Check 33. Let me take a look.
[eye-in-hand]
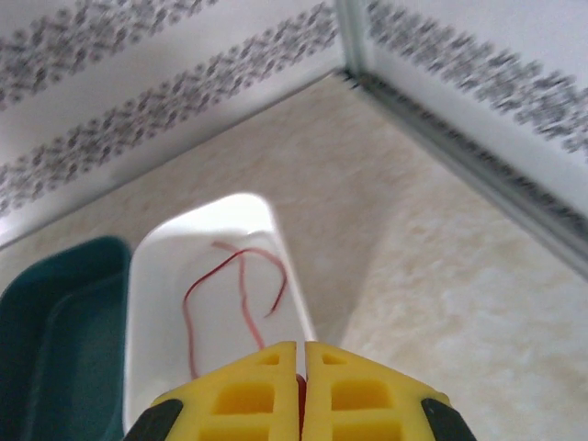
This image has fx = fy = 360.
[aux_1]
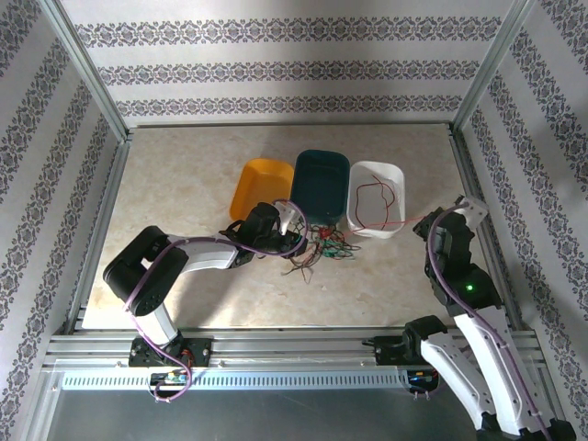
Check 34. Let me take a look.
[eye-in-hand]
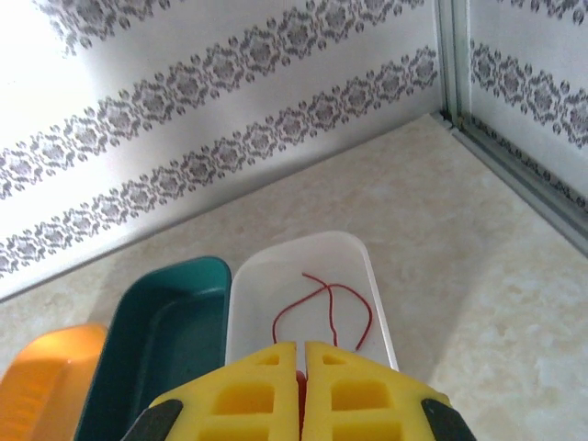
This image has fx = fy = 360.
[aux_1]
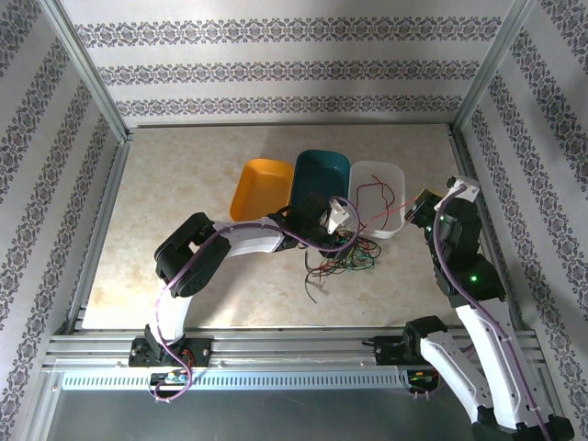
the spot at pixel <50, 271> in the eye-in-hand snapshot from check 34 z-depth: 0.703 metres
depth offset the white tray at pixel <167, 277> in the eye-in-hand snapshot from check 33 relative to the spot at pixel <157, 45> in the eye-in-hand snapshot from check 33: -0.091 metres
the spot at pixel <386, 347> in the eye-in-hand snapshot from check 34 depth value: 0.322 metres
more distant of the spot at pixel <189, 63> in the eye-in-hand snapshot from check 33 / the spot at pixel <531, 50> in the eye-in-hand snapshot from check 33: the spot at pixel <189, 63> in the eye-in-hand snapshot from check 33
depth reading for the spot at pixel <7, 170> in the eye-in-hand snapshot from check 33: 0.533 metres
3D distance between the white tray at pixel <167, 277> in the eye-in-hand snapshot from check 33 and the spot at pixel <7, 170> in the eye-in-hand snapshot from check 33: 0.333 metres
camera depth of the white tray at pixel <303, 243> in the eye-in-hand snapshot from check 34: 0.440 metres
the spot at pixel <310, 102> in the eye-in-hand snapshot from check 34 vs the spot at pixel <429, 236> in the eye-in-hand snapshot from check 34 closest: the spot at pixel <429, 236> in the eye-in-hand snapshot from check 34
